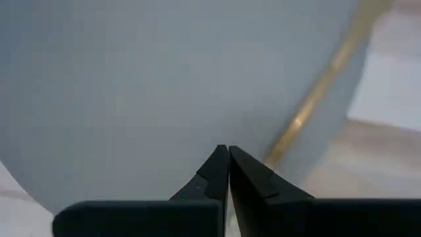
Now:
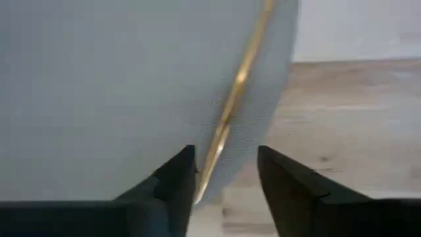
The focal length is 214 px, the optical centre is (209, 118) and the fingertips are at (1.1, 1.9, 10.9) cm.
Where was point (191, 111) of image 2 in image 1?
[244, 142]
